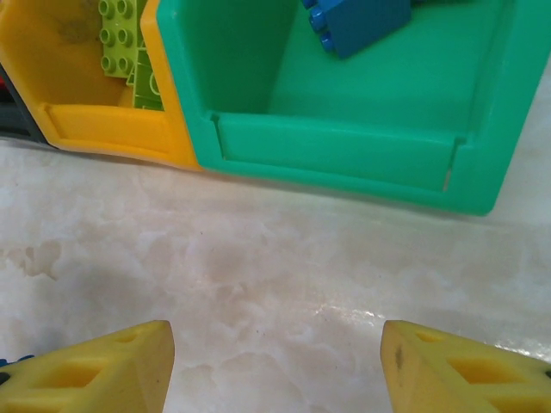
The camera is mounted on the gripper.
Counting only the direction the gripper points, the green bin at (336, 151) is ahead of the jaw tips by 54 mm.
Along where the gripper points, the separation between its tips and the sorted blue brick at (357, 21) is 113 mm.
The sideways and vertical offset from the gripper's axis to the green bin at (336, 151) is 22 mm to the right and 38 mm up.
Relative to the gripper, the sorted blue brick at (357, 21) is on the right.
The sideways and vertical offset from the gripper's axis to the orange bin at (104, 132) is 94 mm to the left and 30 mm up.
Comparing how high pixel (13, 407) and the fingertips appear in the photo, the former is lower.
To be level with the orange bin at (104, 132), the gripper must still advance 116 mm.
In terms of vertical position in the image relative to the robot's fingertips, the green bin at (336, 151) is further up.
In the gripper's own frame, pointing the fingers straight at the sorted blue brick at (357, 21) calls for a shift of 39 mm to the right and 84 mm up.
